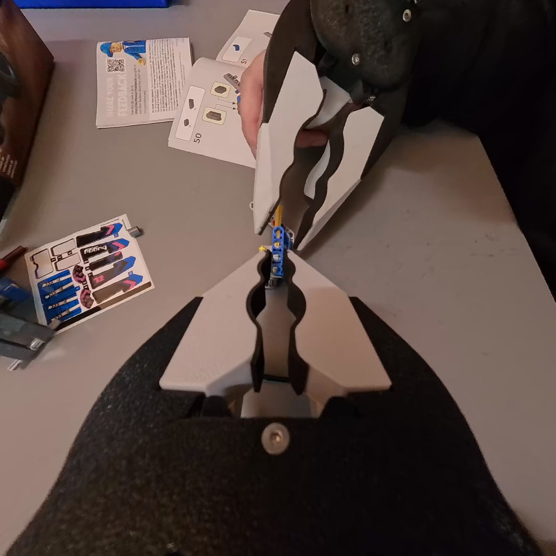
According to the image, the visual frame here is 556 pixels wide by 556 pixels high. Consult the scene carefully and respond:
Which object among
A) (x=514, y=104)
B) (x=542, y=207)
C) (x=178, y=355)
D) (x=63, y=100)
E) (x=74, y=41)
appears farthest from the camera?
(x=74, y=41)

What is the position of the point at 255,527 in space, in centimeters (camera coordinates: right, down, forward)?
(-0.4, 4.2, 3.9)

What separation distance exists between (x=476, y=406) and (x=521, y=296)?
0.100 m

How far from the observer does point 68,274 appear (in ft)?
0.616

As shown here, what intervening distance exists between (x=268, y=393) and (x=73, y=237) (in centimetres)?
20.8

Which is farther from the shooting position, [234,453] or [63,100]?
[63,100]

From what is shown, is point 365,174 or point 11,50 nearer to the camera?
point 365,174

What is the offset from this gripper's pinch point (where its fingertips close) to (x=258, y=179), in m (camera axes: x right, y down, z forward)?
(-0.012, -0.047, -0.006)

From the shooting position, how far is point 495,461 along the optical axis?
151 mm

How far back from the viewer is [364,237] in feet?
0.676

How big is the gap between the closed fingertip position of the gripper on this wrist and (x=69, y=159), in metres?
0.241

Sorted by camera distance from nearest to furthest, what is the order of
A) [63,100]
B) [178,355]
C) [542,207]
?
[178,355], [542,207], [63,100]

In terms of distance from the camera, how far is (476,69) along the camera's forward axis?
0.209 meters

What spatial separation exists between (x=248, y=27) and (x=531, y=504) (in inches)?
20.97

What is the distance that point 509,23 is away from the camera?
191 mm

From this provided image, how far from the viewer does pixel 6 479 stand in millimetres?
143

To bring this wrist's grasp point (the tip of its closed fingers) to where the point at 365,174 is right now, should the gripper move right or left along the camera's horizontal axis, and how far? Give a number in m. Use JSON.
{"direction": "right", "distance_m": 0.060}

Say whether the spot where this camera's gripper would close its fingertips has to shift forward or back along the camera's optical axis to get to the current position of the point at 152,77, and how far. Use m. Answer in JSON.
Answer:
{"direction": "forward", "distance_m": 0.110}

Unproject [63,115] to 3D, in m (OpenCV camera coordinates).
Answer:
(-0.228, -0.172, 0.248)

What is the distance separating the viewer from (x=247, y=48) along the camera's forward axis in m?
0.287

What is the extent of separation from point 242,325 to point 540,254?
0.908 ft

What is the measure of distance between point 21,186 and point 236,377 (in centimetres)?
29.3

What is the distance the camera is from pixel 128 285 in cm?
18.7

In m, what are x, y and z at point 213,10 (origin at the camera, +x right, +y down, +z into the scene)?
(-0.089, -0.368, 0.321)

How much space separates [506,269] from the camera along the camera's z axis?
7.77 inches

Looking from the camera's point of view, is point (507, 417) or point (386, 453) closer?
point (386, 453)

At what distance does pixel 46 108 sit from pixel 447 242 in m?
0.428
